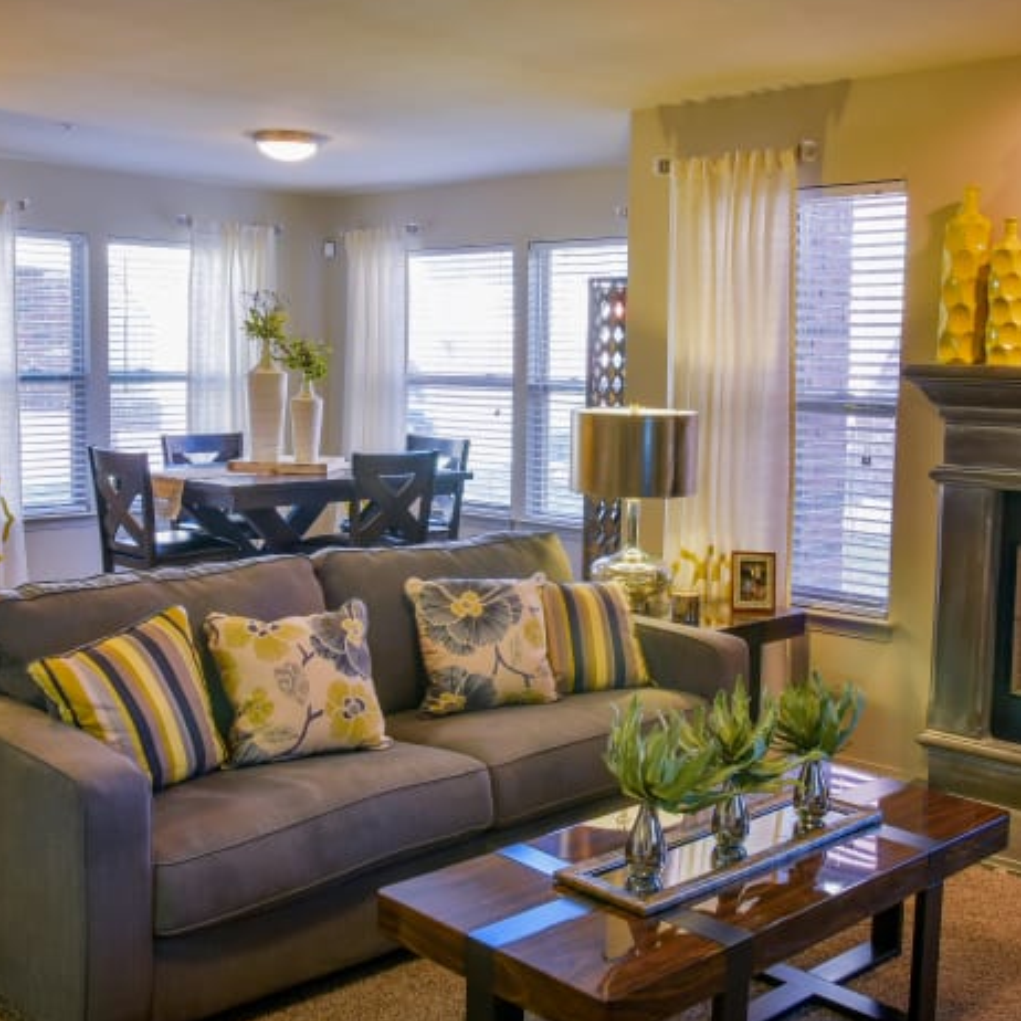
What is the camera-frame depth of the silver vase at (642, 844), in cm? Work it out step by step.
Edge pixels: (644, 802), (644, 897)
Actual span across the line of sight ≈ 18.0 cm
Span in the image = 897 − 802 = 95 px
Focal length ≈ 1440 px
Distance = focal length × actual span / span in the image = 1440 × 18.0 / 95 = 272.8 cm
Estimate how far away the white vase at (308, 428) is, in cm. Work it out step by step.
Edge pixels: (305, 382), (305, 464)
Actual span across the line of sight ≈ 36.9 cm
Span in the image = 464 − 382 = 82 px
Distance = focal length × actual span / span in the image = 1440 × 36.9 / 82 = 648.0 cm
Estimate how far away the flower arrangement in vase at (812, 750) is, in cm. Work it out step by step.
Edge pixels: (851, 684), (802, 829)
Actual span across the line of sight ≈ 32.9 cm
Span in the image = √((851 − 802)² + (829 − 684)²) = 153 px
Distance = focal length × actual span / span in the image = 1440 × 32.9 / 153 = 309.6 cm
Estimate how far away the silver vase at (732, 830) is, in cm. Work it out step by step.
Edge pixels: (729, 793), (729, 865)
Actual span across the line of sight ≈ 14.6 cm
Span in the image = 865 − 793 = 72 px
Distance = focal length × actual span / span in the image = 1440 × 14.6 / 72 = 292.0 cm
